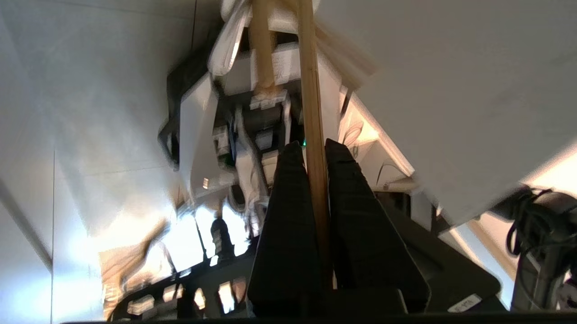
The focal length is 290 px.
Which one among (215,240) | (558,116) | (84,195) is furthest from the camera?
(215,240)

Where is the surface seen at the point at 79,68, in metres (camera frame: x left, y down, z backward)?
(0.514, -0.243, -0.720)

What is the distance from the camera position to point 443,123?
0.18 meters

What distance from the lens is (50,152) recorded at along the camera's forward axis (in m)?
0.77

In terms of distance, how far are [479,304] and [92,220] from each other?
1.36m

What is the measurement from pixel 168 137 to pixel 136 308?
439mm

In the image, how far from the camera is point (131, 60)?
740mm

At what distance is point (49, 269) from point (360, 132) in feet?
4.30

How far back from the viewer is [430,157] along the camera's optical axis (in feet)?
0.62

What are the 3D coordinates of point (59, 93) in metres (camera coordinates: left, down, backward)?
(0.604, -0.194, -0.775)

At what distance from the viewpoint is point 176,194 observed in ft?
4.24

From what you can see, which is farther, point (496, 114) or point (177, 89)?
point (177, 89)

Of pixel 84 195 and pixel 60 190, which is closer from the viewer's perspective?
pixel 60 190

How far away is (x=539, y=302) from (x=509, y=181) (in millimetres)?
542

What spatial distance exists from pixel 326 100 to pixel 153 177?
748mm

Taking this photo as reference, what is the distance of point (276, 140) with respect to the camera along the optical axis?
911 millimetres

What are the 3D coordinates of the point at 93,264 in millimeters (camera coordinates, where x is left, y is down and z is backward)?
(755, 387, -1136)

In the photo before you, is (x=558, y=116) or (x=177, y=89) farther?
(x=177, y=89)

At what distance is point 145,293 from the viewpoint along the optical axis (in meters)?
0.43

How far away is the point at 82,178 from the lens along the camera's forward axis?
40.33 inches

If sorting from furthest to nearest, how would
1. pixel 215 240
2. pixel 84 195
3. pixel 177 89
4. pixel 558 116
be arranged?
pixel 215 240 → pixel 84 195 → pixel 177 89 → pixel 558 116

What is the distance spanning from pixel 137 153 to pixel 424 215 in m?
0.93

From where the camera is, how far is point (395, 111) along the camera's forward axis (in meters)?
0.20
